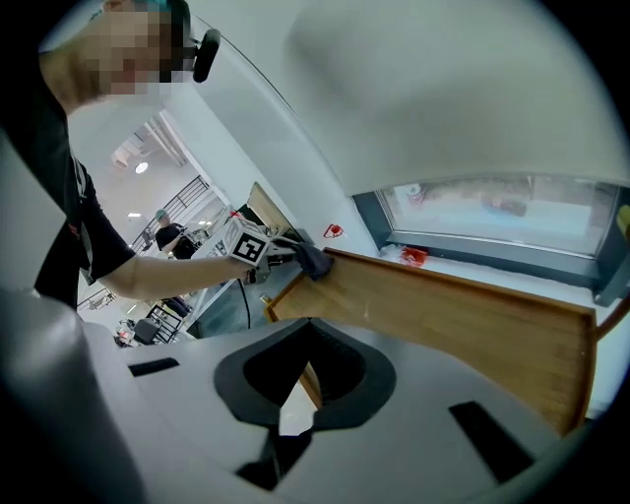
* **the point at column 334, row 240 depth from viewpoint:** 54.6 cm.
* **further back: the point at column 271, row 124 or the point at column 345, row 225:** The point at column 345, row 225.
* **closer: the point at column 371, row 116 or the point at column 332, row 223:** The point at column 371, row 116.
